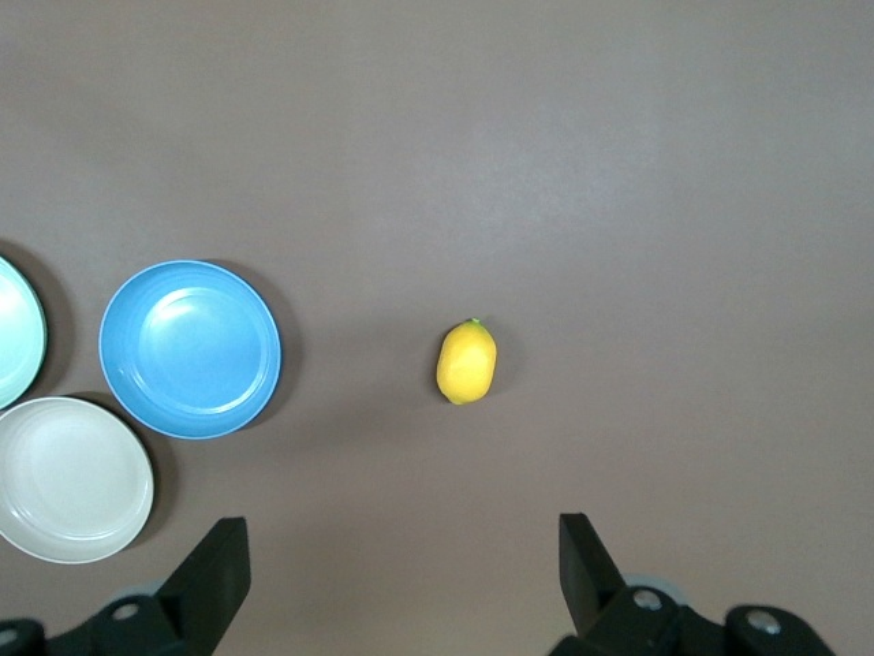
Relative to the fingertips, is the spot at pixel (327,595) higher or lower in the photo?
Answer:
The spot at pixel (327,595) is lower in the photo.
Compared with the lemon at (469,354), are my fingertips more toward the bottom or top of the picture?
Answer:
The fingertips are nearer the bottom of the picture than the lemon at (469,354).
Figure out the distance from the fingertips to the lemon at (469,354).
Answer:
14.5 inches, roughly.
